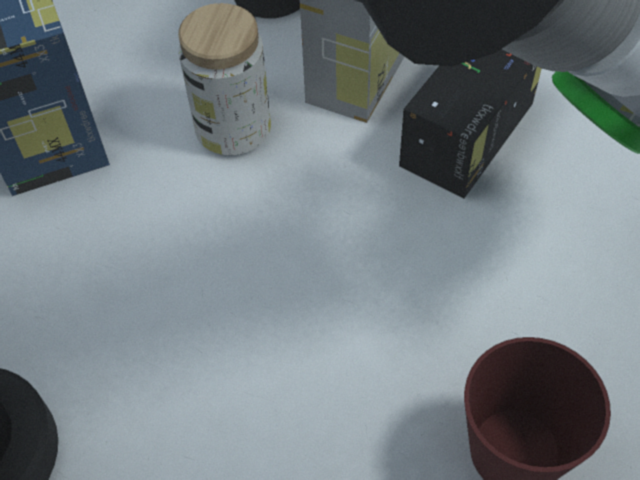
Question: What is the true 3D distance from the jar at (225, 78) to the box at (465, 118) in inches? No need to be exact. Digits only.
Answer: 8

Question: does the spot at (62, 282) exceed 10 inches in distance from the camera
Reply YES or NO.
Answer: YES

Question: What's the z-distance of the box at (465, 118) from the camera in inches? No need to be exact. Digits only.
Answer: 28

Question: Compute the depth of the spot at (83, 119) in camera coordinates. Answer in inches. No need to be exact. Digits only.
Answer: 29

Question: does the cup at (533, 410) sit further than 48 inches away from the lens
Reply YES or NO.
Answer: NO

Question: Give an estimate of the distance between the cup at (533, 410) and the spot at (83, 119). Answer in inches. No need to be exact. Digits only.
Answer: 16

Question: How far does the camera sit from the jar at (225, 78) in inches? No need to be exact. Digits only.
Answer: 28

